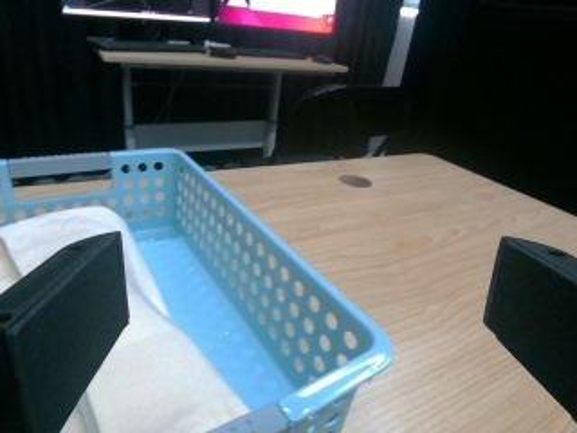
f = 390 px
[INFO] the cloth seen at (155,370) observed depth: 197 millimetres
[INFO] closest to lens, the spot at pixel (273,368) or the spot at pixel (152,26): the spot at pixel (273,368)
[INFO] depth order the basket seen at (282,302) vs the spot at pixel (44,141) - farther: the spot at pixel (44,141)
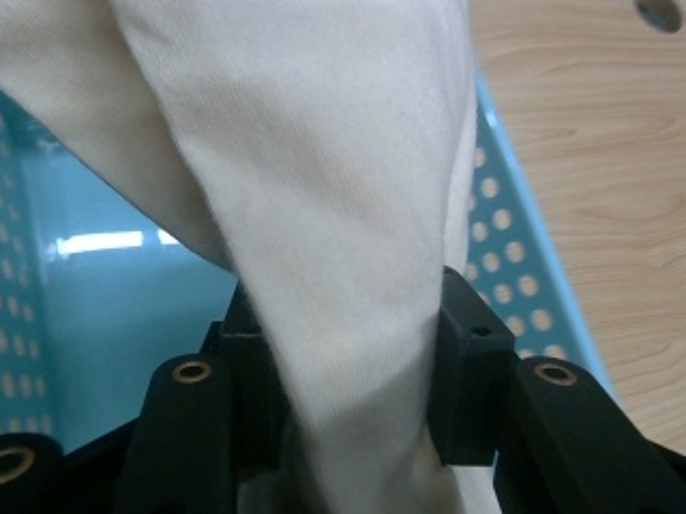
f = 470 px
[INFO] the cloth seen at (318,202) observed depth: 62 millimetres
[INFO] closest to lens, the spot at pixel (569,333) or the spot at pixel (133,247): the spot at pixel (569,333)
[INFO] depth order the spot at pixel (93,320) vs the spot at pixel (264,378) - farther: the spot at pixel (93,320)
